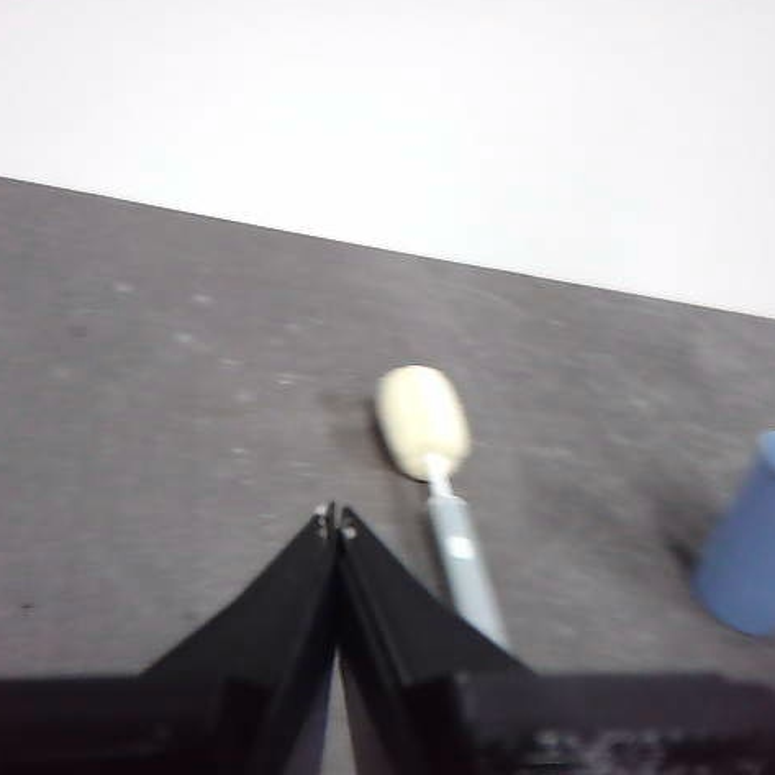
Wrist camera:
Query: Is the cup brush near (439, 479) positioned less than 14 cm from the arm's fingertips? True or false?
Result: False.
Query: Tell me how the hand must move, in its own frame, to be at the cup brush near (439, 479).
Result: Right by 6.5 cm / down by 14.7 cm / forward by 29.8 cm.
